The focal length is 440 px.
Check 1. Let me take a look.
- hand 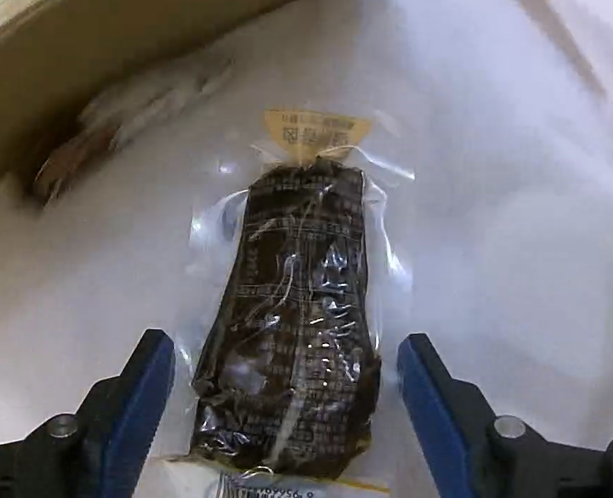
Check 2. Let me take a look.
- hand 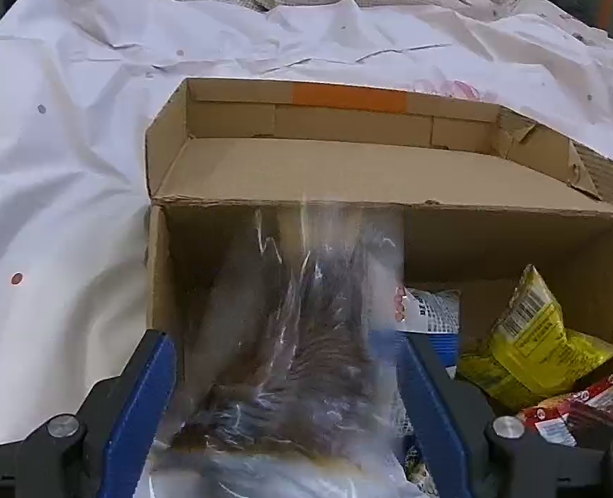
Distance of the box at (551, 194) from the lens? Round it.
Approximately 24 centimetres.
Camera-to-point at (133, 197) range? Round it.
36 centimetres or so.
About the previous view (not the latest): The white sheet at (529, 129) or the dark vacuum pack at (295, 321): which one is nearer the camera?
That would be the dark vacuum pack.
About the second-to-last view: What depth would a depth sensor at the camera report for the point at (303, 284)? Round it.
Roughly 12 centimetres from the viewpoint.
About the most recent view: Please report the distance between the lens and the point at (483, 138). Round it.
Depth: 38 centimetres.
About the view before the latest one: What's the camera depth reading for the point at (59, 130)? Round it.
The point at (59, 130) sits about 12 centimetres away.
